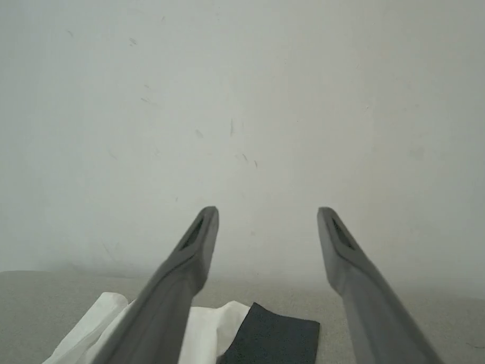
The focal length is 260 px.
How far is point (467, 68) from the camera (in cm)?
33.9
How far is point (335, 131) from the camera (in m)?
0.408
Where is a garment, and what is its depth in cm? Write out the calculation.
Location: (260, 335)
Opposite edges: (234, 337), (319, 337)
Apparent size = 319 - 234 = 85 px
Physical size ~ 10.9 cm
Depth = focal length * physical size / apparent size = 260 * 10.9 / 85 = 33.3 cm
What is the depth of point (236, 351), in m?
0.316
